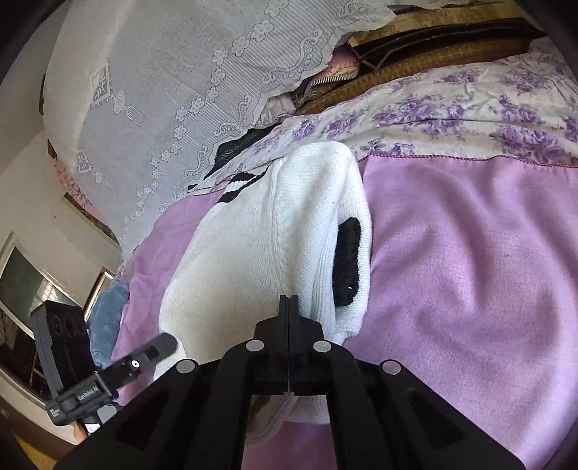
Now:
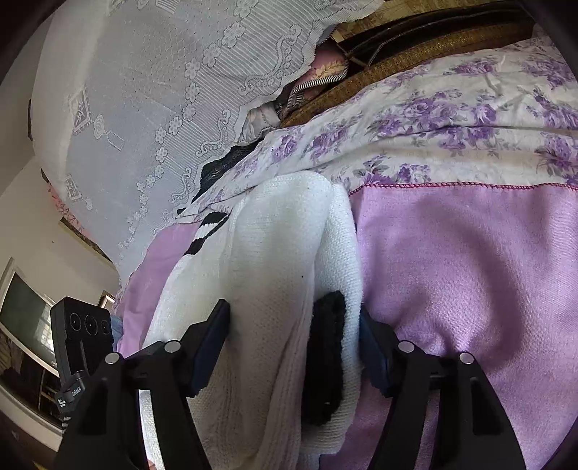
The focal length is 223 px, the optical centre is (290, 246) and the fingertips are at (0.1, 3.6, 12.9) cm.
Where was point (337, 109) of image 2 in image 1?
[349, 102]
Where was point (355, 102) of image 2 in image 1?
[364, 98]
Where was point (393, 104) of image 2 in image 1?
[392, 102]
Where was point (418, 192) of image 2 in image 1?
[406, 160]
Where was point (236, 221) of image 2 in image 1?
[278, 173]
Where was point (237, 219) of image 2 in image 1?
[279, 172]
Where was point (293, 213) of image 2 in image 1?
[325, 167]
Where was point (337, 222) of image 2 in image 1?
[351, 176]
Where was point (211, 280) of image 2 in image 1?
[252, 216]
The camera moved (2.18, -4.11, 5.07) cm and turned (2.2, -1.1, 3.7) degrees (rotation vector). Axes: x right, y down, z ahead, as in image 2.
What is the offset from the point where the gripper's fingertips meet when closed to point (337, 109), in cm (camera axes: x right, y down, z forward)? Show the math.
Same point in image 1: (349, 102)
Lens distortion: too large to triangulate
Depth ≈ 20.7 cm
Right of the camera ≈ 5.2 cm
Down from the camera ≈ -15.1 cm
Offset = (right, down, depth) - fingertips = (5.2, -15.1, 20.7) - (0.1, 3.6, 12.9) = (5.1, -18.7, 7.8) cm
Between the fingers? no
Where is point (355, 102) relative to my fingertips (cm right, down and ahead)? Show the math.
Same point in image 1: (364, 98)
Lens distortion: too large to triangulate
Depth ≈ 18.7 cm
Right of the camera ≈ 6.6 cm
Down from the camera ≈ -14.8 cm
Offset = (right, down, depth) - fingertips = (6.6, -14.8, 18.7) - (0.1, 3.6, 12.9) = (6.5, -18.4, 5.8) cm
Between the fingers? no
